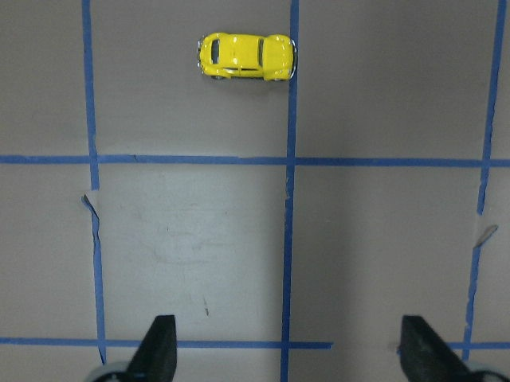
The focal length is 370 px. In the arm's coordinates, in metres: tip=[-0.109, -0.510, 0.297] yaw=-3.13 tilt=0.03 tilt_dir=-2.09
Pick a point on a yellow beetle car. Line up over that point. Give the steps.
Yellow beetle car: pixel (227, 56)
Going straight down, the gripper lands at: (265, 216)
Error right in the picture ≈ -0.039 m
Error up in the picture ≈ 0.185 m
Picture right, in the arm's axes = (cos(yaw), sin(yaw)) = (cos(-3.13), sin(-3.13)) = (-1.000, -0.012)
Picture up, in the arm's axes = (-sin(yaw), cos(yaw)) = (0.012, -1.000)
Move = error right × picture right + error up × picture up = -0.039 × (-1.000, -0.012) + 0.185 × (0.012, -1.000) = (0.041, -0.185) m
New position = tip + move = (-0.109, -0.510) + (0.041, -0.185) = (-0.068, -0.695) m
Distance to move = √(0.041² + (-0.185)²) = 0.189 m
Lined up before the move (within 0.02 m)? 0.189 ≥ 0.02, so no
